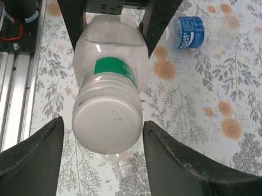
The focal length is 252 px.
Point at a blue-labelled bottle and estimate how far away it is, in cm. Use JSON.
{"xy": [189, 33], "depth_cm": 48.8}
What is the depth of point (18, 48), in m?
0.488
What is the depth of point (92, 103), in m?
0.132
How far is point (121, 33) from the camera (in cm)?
20.4
